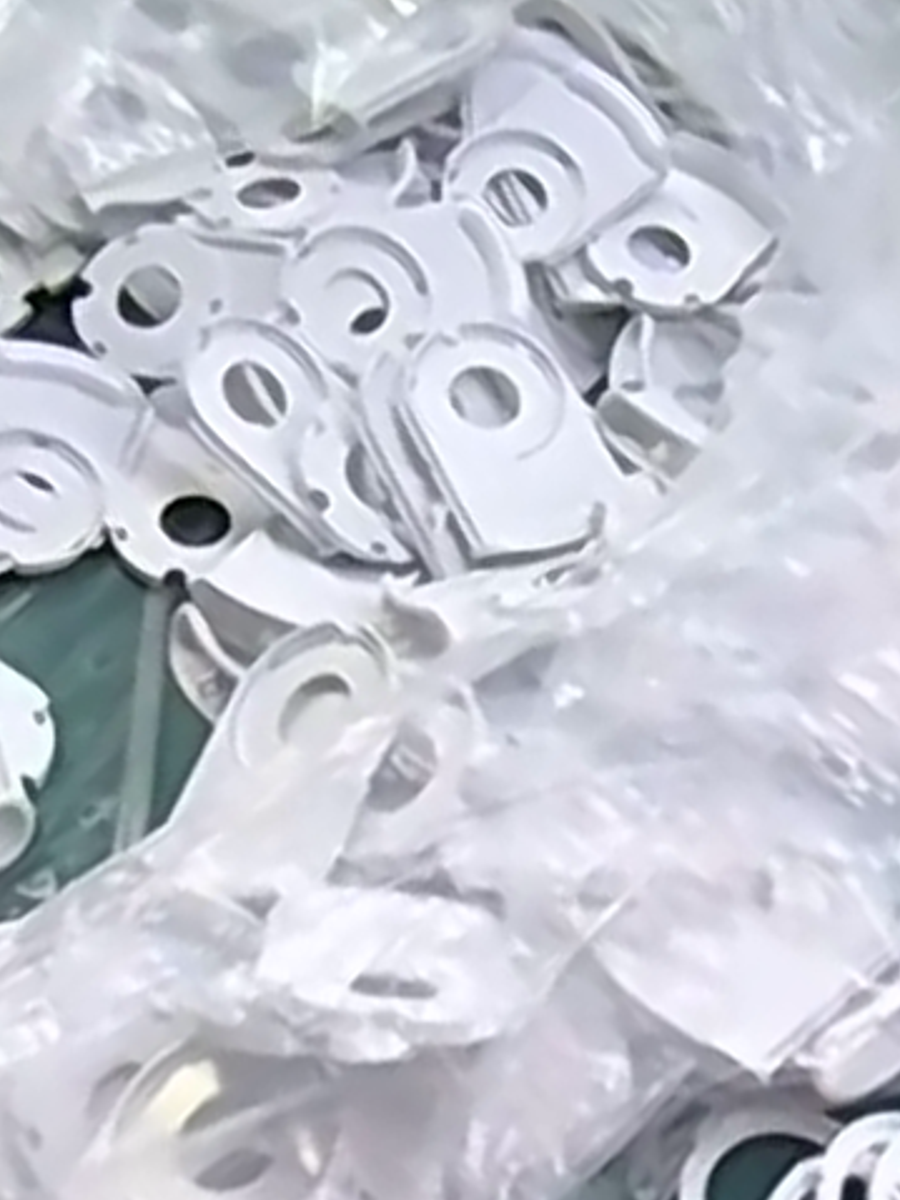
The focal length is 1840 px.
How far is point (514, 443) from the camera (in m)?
0.579
